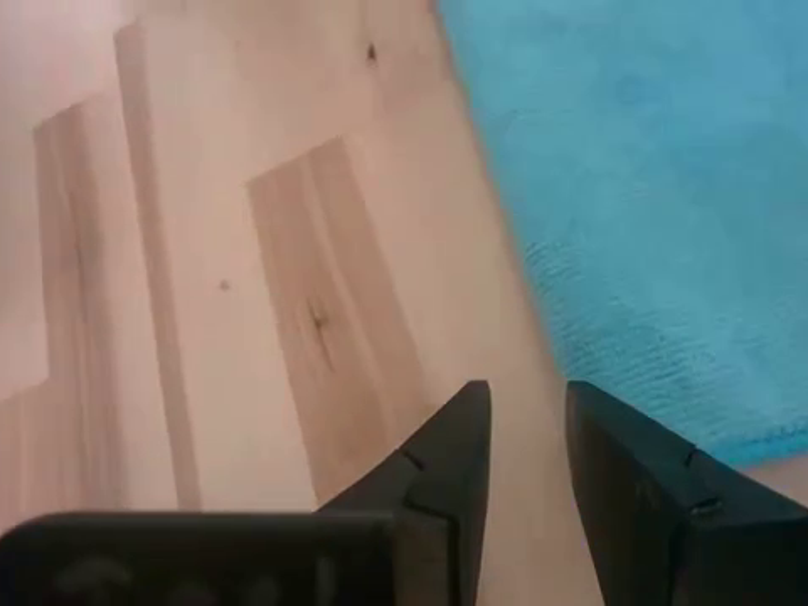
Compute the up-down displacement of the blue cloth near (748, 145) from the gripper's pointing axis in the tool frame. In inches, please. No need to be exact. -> To line the gripper up with the blue cloth in its own frame, it must move 2 inches up.
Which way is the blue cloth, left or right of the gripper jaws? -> In this image, the blue cloth sits on the gripper's right.
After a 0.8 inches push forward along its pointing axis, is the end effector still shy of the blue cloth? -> yes
